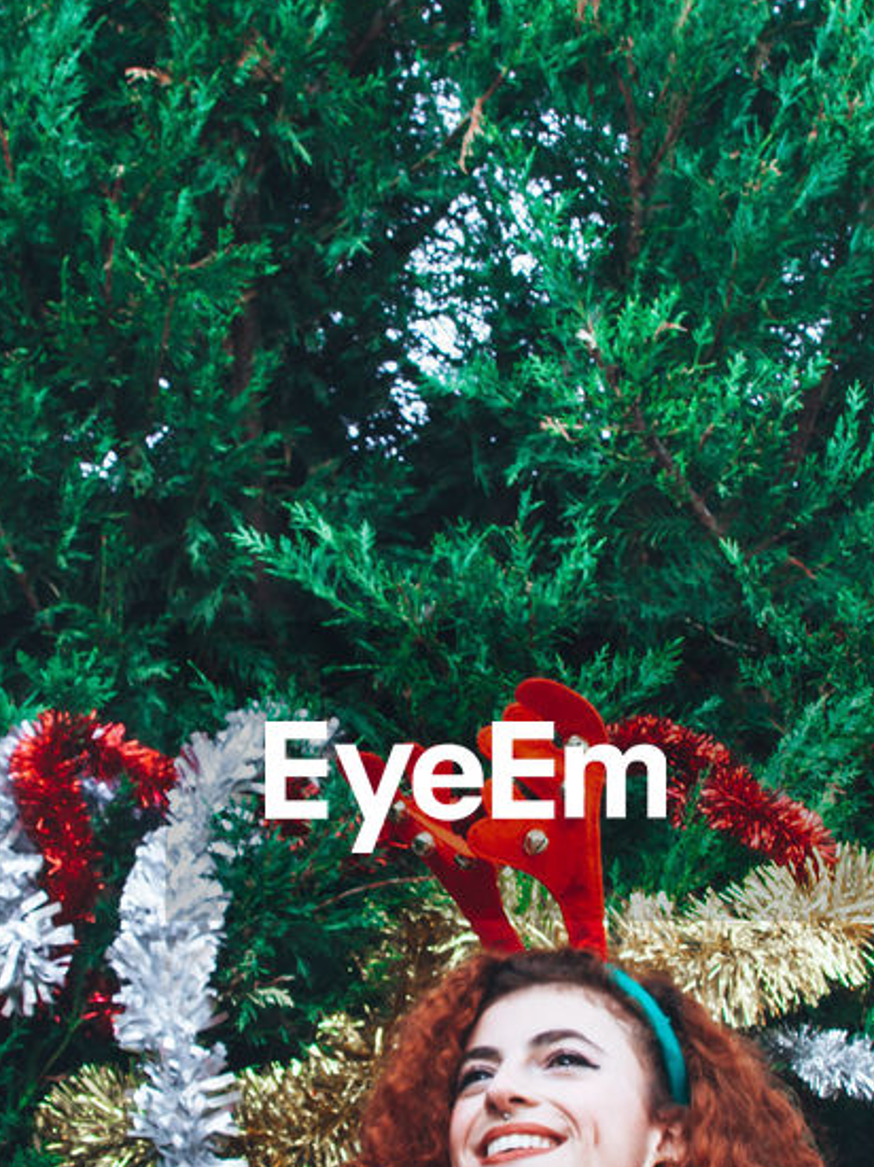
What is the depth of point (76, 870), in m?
1.90
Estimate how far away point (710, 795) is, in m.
1.92
